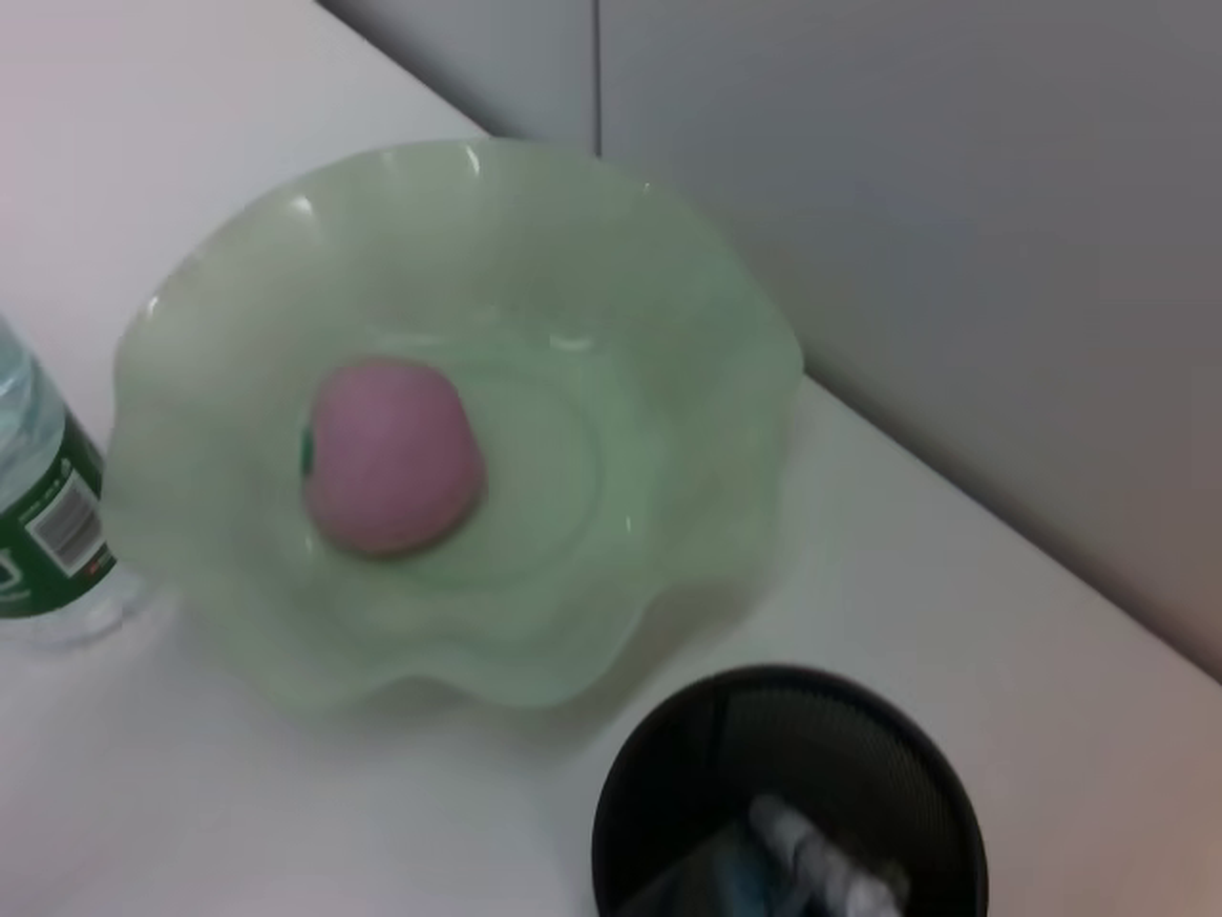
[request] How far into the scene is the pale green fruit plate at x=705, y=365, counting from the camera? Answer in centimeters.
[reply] Looks like 39.9 cm.
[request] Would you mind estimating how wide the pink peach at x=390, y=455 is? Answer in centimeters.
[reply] About 5.7 cm, judging by the image.
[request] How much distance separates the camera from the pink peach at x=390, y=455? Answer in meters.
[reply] Depth: 0.360 m.
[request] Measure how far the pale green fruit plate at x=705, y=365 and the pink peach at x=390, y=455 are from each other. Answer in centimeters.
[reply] 11.3 cm or so.
